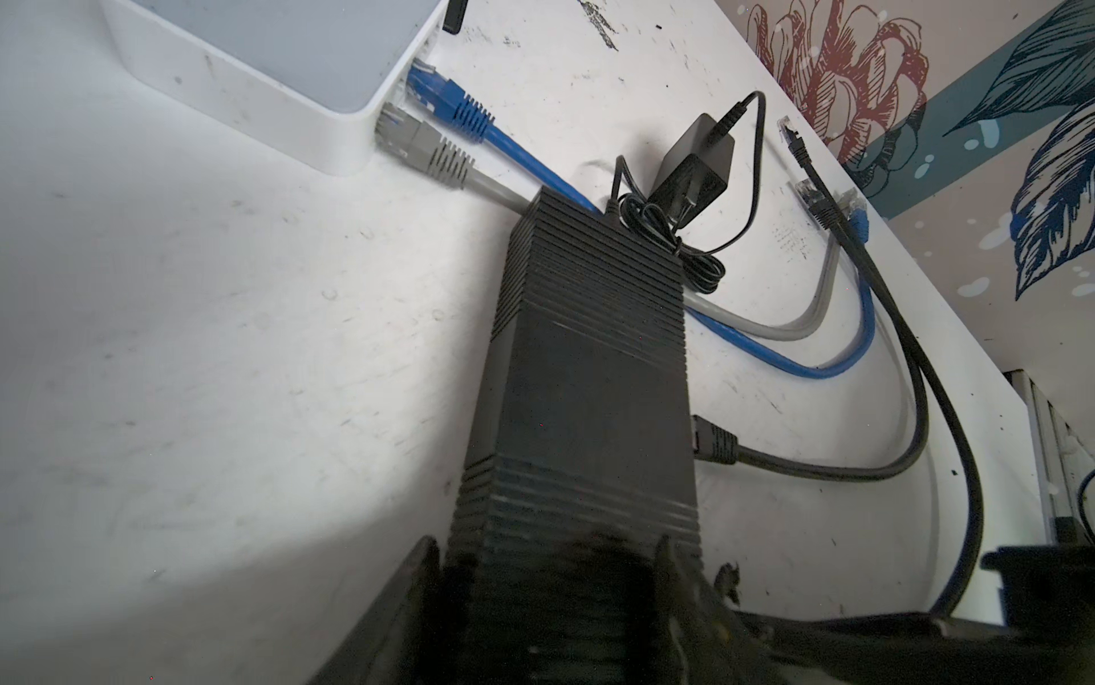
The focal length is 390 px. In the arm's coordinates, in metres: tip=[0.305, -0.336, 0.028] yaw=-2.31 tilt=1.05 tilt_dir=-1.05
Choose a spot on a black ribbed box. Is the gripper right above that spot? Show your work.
Black ribbed box: pixel (579, 479)
Going straight down, the gripper lands at: (541, 556)
Gap right in the image ~ 0.005 m
Gap up in the image ~ 0.015 m
Image right, in the arm's axes = (cos(yaw), sin(yaw)) = (cos(-2.31), sin(-2.31)) = (-0.674, -0.739)
Image up, in the arm's axes = (-sin(yaw), cos(yaw)) = (0.739, -0.674)
Move = gap right * image right + gap up * image up = 0.005 * (-0.674, -0.739) + 0.015 * (0.739, -0.674) = (0.008, -0.014) m
Goal = tip + move = (0.305, -0.336) + (0.008, -0.014) = (0.313, -0.350) m
Length of the move = sqrt(0.008**2 + (-0.014)**2) = 0.016 m
Lined up (within 0.02 m)? 0.016 < 0.02, so yes
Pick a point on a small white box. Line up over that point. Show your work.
Small white box: pixel (291, 69)
Going straight down, the gripper lands at: (541, 556)
Gap right in the image ~ -0.083 m
Gap up in the image ~ 0.111 m
Image right, in the arm's axes = (cos(yaw), sin(yaw)) = (cos(-2.31), sin(-2.31)) = (-0.674, -0.739)
Image up, in the arm's axes = (-sin(yaw), cos(yaw)) = (0.739, -0.674)
Move = gap right * image right + gap up * image up = -0.083 * (-0.674, -0.739) + 0.111 * (0.739, -0.674) = (0.138, -0.013) m
Goal = tip + move = (0.305, -0.336) + (0.138, -0.013) = (0.443, -0.349) m
Length of the move = sqrt(0.138**2 + (-0.013)**2) = 0.139 m
Already lined up (within 0.02 m)? 0.139 >= 0.02, so no
